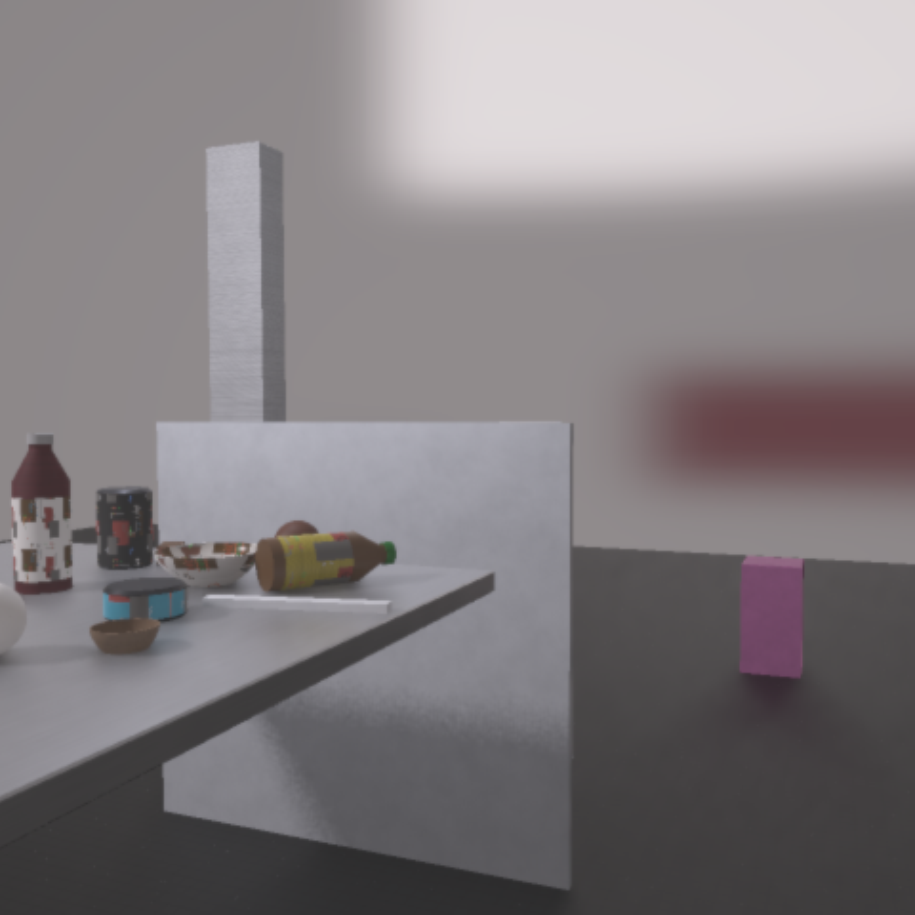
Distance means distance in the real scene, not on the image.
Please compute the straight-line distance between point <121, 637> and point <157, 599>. About 128 mm
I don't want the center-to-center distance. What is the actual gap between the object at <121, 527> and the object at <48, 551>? About 105 mm
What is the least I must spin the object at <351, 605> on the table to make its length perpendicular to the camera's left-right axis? About 78°
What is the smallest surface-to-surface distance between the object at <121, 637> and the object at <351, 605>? About 152 mm
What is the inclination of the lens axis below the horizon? About 3°
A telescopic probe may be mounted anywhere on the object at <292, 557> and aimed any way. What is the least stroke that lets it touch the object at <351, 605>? About 52 mm
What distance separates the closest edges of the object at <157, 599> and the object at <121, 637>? About 64 mm
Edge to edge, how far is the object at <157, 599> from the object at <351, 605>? About 23 mm
